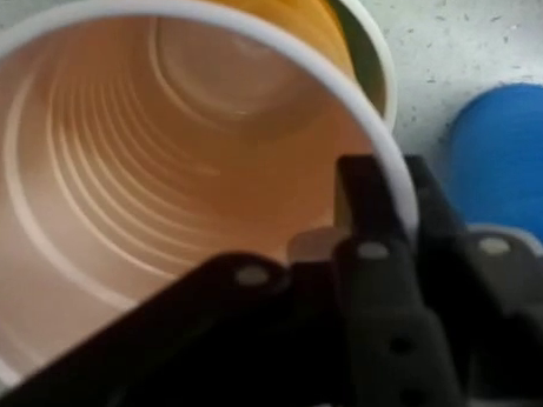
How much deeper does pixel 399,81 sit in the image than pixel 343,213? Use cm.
About 22.1 cm.
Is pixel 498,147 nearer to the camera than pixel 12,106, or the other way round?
Pixel 12,106.
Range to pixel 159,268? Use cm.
About 20.2 cm.
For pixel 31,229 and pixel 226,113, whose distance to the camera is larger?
Pixel 226,113.
